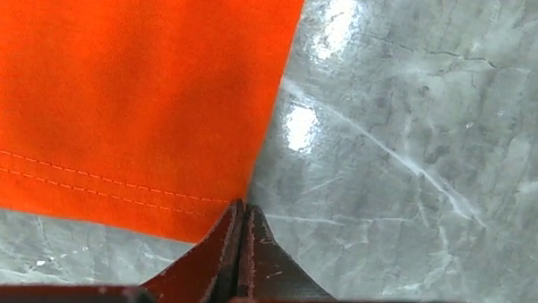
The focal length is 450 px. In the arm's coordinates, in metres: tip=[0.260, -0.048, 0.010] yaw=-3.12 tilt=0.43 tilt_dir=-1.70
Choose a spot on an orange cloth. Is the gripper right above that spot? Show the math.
Orange cloth: pixel (97, 34)
Where the gripper would land: (245, 208)
Gap right in the image ~ -0.040 m
Gap up in the image ~ 0.060 m
Image right, in the arm's axes = (cos(yaw), sin(yaw)) = (cos(-3.12), sin(-3.12)) = (-1.000, -0.022)
Image up, in the arm's axes = (-sin(yaw), cos(yaw)) = (0.022, -1.000)
Move = gap right * image right + gap up * image up = -0.040 * (-1.000, -0.022) + 0.060 * (0.022, -1.000) = (0.041, -0.059) m
Goal = tip + move = (0.260, -0.048) + (0.041, -0.059) = (0.301, -0.107) m
Length of the move = sqrt(0.041**2 + (-0.059)**2) = 0.072 m
Lined up (within 0.02 m)? 0.072 >= 0.02, so no
